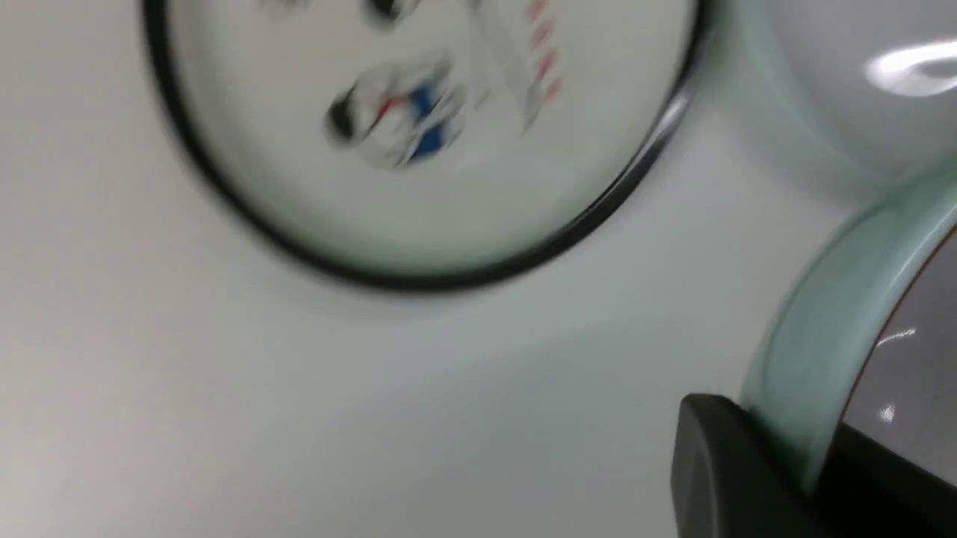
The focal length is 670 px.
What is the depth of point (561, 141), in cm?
25.3
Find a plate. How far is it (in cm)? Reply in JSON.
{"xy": [427, 135], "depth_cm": 24.7}
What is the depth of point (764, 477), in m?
0.09
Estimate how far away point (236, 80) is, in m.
0.23
